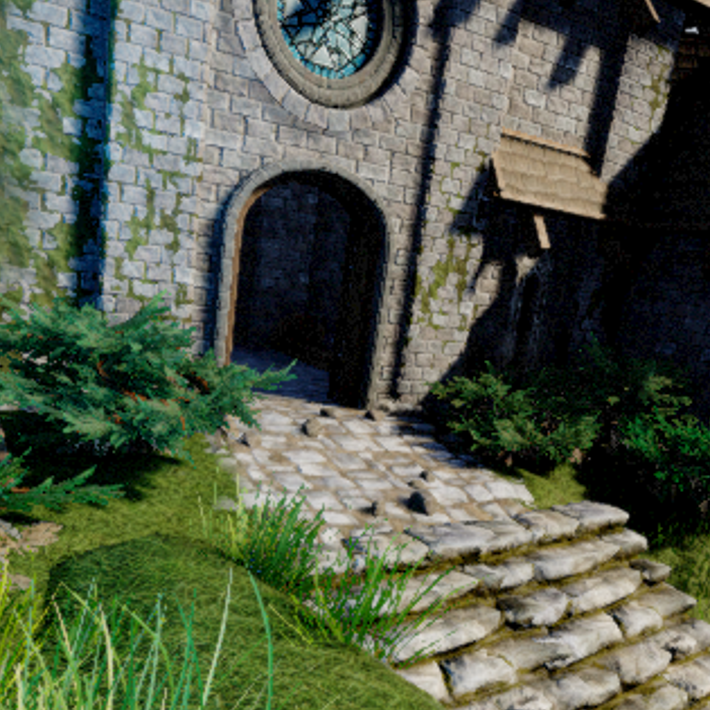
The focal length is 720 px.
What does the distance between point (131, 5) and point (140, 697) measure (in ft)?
22.0

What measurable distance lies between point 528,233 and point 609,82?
2668 millimetres

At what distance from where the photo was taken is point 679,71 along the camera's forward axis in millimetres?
12029

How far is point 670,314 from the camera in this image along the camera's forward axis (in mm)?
10778

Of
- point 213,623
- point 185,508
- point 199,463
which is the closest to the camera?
point 213,623

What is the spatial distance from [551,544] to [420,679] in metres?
2.52

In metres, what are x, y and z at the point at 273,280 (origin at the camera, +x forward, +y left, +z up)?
(14.40, 1.57, 1.35)

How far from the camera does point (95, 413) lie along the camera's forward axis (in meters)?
5.00

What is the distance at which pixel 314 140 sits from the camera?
870 centimetres

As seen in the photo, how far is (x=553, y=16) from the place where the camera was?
33.2ft

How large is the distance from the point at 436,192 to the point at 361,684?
23.5ft

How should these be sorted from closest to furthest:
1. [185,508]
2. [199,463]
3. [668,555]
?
[185,508] → [199,463] → [668,555]

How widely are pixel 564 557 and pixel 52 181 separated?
6.24 metres

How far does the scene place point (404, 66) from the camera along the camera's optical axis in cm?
910

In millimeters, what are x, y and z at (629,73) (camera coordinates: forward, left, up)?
(10656, -3860, 3853)

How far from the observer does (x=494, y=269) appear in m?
10.3

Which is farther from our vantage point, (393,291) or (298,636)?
(393,291)

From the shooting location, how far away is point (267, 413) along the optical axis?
8573mm

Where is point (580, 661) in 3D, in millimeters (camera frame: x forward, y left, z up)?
(5816, -1923, -2628)

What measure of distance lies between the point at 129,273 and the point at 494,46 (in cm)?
533

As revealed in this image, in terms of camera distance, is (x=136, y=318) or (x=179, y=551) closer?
(x=179, y=551)

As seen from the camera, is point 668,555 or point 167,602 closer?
point 167,602

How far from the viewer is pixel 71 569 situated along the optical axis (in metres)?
4.29
